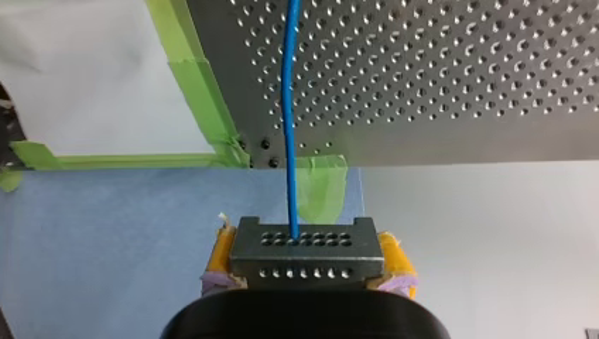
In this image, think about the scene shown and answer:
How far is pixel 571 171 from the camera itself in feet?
2.01

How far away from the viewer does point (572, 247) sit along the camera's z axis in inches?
27.57

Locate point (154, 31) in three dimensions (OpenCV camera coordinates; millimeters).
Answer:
(-137, -140, 400)

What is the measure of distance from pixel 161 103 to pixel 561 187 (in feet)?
1.86

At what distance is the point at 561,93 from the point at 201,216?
1.676 feet

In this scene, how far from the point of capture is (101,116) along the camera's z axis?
50.5 centimetres

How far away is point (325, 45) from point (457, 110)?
0.457ft

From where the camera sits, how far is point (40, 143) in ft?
1.87

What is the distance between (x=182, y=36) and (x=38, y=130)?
11.38 inches

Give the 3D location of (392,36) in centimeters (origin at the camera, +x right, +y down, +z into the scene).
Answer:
(7.7, -12.4, 36.3)

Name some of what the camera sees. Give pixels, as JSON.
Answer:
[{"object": "connector", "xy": [307, 245]}]

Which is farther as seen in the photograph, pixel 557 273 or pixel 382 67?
pixel 557 273

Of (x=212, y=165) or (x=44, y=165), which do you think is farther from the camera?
(x=44, y=165)

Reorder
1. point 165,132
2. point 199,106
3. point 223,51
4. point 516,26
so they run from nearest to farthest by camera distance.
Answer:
point 516,26 → point 223,51 → point 199,106 → point 165,132

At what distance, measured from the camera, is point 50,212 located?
0.68m

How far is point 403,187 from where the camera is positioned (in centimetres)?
66.3

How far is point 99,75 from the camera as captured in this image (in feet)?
1.50

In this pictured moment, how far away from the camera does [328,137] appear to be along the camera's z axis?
46.0cm
